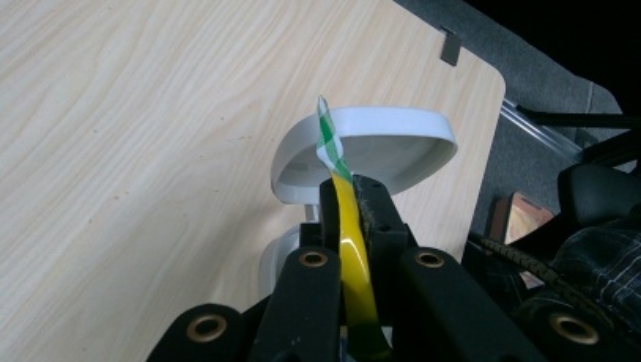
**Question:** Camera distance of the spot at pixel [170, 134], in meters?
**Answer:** Somewhere near 0.278 m.

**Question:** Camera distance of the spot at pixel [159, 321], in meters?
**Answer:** Somewhere near 0.234 m.

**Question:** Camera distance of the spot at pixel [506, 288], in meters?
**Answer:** Somewhere near 0.423 m.

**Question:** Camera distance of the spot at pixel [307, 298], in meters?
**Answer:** Somewhere near 0.061 m.

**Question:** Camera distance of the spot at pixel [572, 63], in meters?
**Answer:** Somewhere near 1.258 m.

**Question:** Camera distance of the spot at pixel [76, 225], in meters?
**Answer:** Somewhere near 0.238 m.

